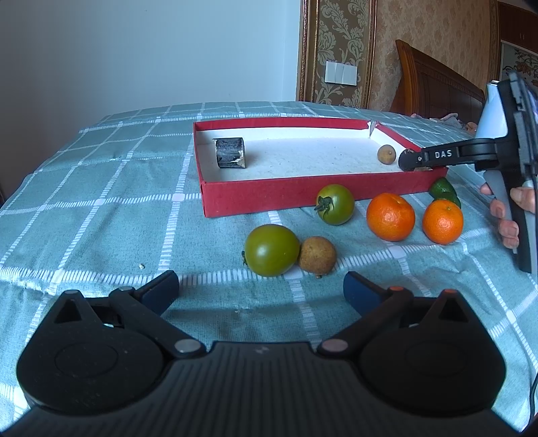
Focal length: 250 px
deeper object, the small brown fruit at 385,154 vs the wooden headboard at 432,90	The wooden headboard
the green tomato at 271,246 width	35 millimetres
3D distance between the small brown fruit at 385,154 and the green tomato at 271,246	264 millimetres
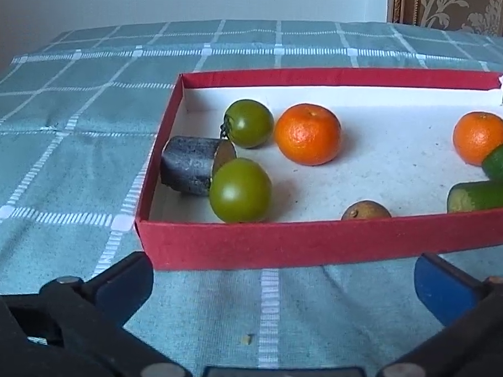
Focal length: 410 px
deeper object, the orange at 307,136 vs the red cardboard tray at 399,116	The red cardboard tray
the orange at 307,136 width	44 millimetres
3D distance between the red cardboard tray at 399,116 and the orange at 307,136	120 millimetres
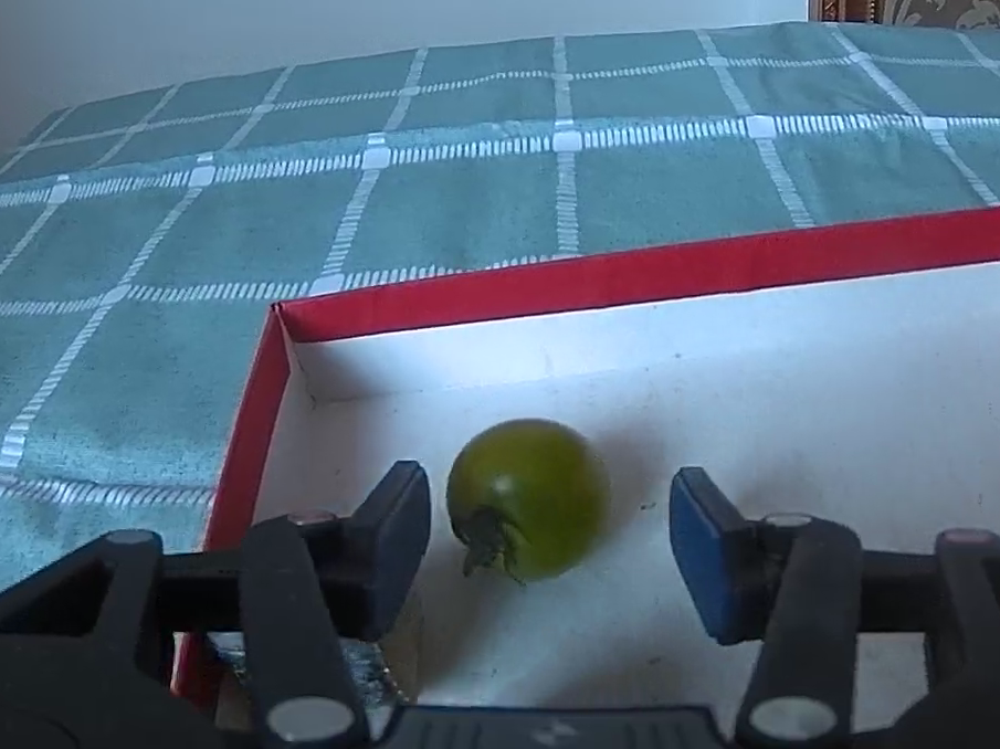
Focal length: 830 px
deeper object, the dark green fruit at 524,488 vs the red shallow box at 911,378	The red shallow box
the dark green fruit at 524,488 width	33 millimetres
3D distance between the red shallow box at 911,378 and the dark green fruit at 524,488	124 millimetres
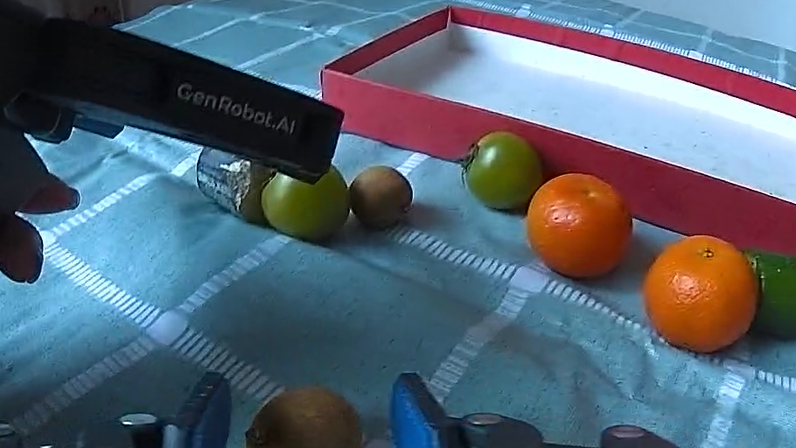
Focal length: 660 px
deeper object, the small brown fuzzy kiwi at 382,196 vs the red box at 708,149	The red box
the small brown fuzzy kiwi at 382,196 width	27 millimetres
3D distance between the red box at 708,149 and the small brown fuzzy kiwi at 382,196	233 millimetres
